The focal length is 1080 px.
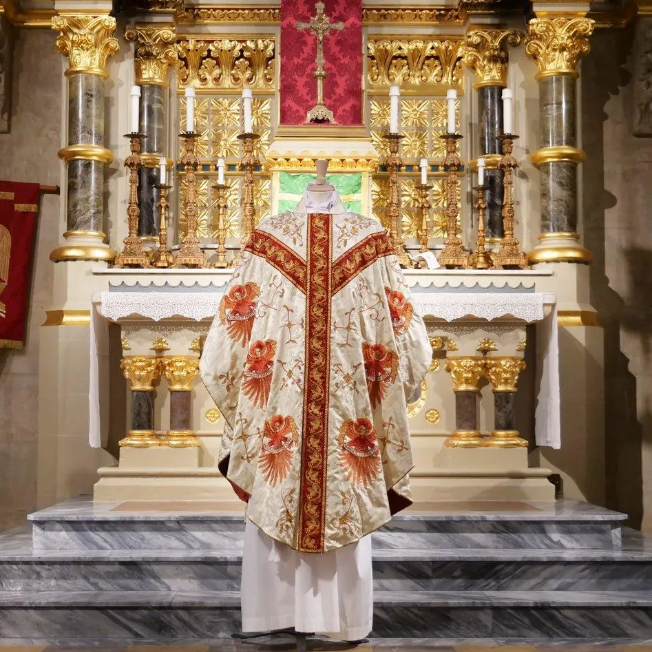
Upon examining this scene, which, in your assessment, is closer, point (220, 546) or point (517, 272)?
point (220, 546)

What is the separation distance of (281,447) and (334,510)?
0.35m

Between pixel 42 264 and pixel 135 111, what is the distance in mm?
1717

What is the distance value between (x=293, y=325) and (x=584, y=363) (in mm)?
3345

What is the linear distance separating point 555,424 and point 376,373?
96.9 inches

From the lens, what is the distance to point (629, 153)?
27.0ft

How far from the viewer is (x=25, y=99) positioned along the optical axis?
8194 millimetres

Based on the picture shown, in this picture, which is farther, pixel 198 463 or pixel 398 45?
pixel 398 45

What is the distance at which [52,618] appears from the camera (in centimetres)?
491

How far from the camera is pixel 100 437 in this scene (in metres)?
6.99

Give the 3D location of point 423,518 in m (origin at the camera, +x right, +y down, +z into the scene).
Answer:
(0.51, 1.01, 5.67)

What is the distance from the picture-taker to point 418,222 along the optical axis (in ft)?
26.2

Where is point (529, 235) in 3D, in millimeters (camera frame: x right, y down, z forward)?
(1468, -657, 7833)

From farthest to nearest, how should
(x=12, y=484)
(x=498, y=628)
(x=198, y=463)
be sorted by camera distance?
(x=12, y=484), (x=198, y=463), (x=498, y=628)

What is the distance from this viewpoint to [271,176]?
7684mm

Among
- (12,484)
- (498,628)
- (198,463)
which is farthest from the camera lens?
(12,484)

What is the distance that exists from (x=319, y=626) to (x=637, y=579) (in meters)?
1.77

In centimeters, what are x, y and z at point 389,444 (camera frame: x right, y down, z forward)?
(27, 51, 469)

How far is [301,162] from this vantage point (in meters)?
7.57

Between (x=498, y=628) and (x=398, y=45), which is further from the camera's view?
(x=398, y=45)

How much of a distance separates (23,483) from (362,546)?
416 cm

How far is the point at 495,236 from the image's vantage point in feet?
25.9

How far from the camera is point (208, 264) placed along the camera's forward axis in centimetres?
736
